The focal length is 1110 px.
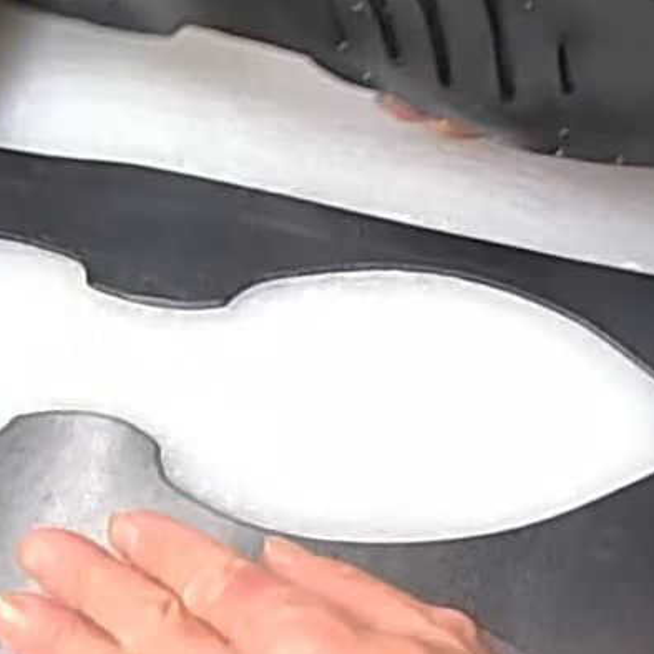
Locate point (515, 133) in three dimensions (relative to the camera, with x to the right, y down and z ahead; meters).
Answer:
(0.062, -0.063, 0.365)

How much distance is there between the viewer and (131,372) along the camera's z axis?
0.38 meters

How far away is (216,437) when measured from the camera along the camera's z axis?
36.4cm

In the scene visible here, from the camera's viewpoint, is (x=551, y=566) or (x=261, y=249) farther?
(x=261, y=249)

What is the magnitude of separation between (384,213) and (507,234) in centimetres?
4.4

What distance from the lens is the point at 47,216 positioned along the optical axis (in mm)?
414

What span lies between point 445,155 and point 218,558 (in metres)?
0.18

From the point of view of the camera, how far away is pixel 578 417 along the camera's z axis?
1.162 feet

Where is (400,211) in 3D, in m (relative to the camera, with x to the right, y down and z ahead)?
(0.027, -0.041, 0.400)

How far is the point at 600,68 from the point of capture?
316mm

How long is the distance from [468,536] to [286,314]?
0.10 m

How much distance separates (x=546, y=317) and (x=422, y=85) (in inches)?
3.38

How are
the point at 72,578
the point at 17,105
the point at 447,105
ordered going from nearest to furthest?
the point at 72,578, the point at 447,105, the point at 17,105

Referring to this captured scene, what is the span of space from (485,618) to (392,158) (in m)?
0.17

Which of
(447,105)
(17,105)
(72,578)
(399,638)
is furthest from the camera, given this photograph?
(17,105)

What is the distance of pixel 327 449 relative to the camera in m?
0.36

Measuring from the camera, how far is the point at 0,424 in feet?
1.23

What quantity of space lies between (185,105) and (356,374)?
0.429ft

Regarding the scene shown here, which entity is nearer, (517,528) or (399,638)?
(399,638)

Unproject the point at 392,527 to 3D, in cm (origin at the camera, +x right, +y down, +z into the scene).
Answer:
(2.0, 6.2, 34.1)

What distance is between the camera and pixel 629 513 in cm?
33.5

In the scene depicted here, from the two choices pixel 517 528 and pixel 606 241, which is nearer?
pixel 517 528

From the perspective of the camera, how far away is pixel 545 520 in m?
0.34
